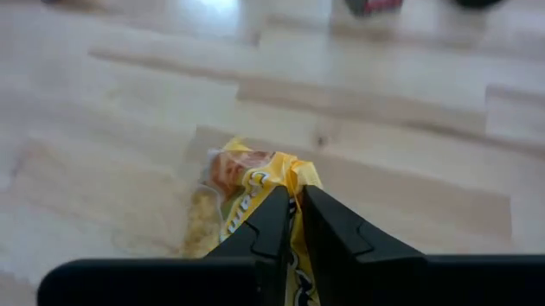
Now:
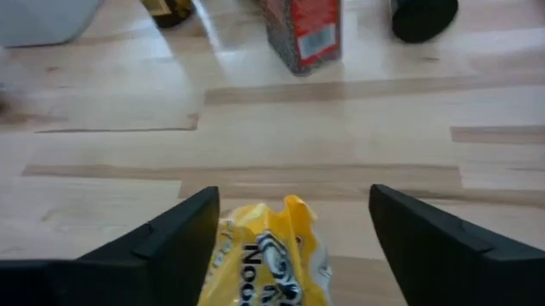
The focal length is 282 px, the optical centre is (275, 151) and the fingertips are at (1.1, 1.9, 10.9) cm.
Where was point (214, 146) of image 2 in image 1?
[271, 62]
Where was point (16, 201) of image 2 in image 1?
[83, 77]
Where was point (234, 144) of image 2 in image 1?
[289, 64]
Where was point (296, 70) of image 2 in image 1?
[358, 12]
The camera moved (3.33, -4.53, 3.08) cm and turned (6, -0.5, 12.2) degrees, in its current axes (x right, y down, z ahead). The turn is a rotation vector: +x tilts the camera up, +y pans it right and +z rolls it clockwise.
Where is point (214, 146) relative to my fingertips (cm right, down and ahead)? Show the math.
Match in image 1: (271, 62)
Lens distortion: small
With the camera's turn undone = (271, 62) rotated by (-6, 0.5, -12.2) degrees = (258, 96)
Shift in y = 96 - 146 = -50 px
Pixels from centre = 96 - 151 = -55 px
Depth = (focal length · move down - pixels from centre · move ahead) / shift = (282 · (-4.53) - (-55) · 3.08) / (-50) = (-1277.46 - (-169.4)) / (-50) = -1108.06 / (-50) = 22.2 cm
Right of the camera = (x - centre x) · depth / focal length = (214 - 275) · 22.2 / 282 = -4.8 cm
Down from the camera = (y - centre y) · depth / focal length = (146 - 151) · 22.2 / 282 = -0.4 cm
From the fingertips = (right, down, depth) - fingertips = (-4.8, -0.4, 22.2) - (1.1, 1.9, 10.9) = (-5.9, -2.3, 11.3) cm
Between the fingers? no
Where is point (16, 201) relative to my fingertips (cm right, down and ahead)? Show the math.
Match in image 1: (83, 77)
Lens distortion: small
With the camera's turn undone = (83, 77) rotated by (-6, 0.5, -12.2) degrees = (81, 149)
Shift in x = 81 - 16 = 65 px
Pixels from centre = 81 - 275 = -194 px
Depth = (focal length · move right - pixels from centre · move ahead) / shift = (282 · 3.33 - (-194) · 3.08) / 65 = (939.06 - (-597.52)) / 65 = 1536.58 / 65 = 23.6 cm
Right of the camera ≈ -22.0 cm
Down from the camera ≈ 4.3 cm
From the fingertips = (right, down, depth) - fingertips = (-22.0, 4.3, 23.6) - (1.1, 1.9, 10.9) = (-23.1, 2.4, 12.7) cm
Between the fingers? no
